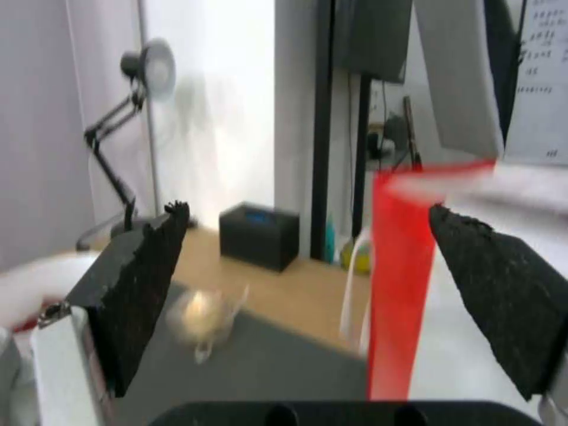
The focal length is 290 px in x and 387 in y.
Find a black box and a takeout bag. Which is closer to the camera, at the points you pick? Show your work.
Black box: at (257, 234), depth ~ 76.9 cm
Takeout bag: at (399, 283), depth ~ 21.6 cm
Compare the depths: 21.6 < 76.9
Answer: takeout bag
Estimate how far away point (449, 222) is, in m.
0.110
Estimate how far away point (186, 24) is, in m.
0.907
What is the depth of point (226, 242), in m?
0.827
